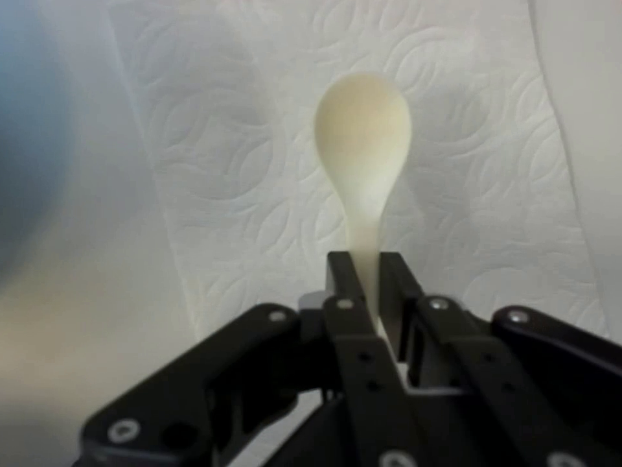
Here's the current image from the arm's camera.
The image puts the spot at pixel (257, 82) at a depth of 20 cm.
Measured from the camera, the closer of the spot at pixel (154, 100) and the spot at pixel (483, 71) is the spot at pixel (154, 100).
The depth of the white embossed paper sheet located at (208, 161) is 20 cm.
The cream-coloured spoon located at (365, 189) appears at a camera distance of 18 cm.
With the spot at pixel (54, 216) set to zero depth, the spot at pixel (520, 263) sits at 4 cm.
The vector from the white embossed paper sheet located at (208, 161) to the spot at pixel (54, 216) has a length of 7 cm.
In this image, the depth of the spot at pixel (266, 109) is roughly 20 cm.
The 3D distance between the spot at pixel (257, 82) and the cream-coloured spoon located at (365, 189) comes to 7 cm.
